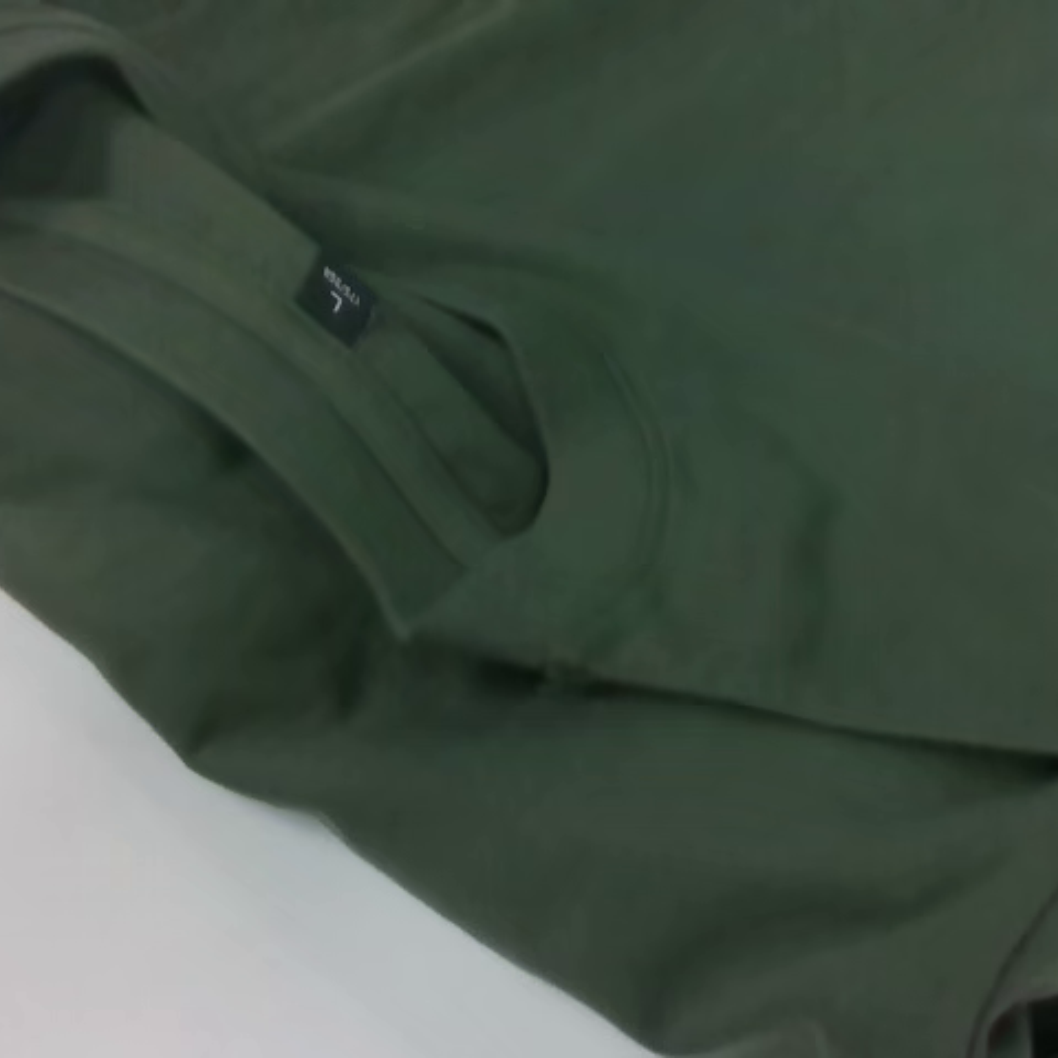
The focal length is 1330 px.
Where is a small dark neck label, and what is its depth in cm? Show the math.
Location: (336, 298)
Edges: (306, 276), (368, 322)
Apparent size = sqrt((368 - 306)**2 + (322 - 276)**2) = 77 px
Actual size ~ 1.6 cm
Distance from the camera = focal length * actual size / apparent size = 1330 * 1.6 / 77 = 27.6 cm
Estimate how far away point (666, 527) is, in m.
0.27
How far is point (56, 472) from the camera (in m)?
0.27
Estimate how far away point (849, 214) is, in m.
0.33
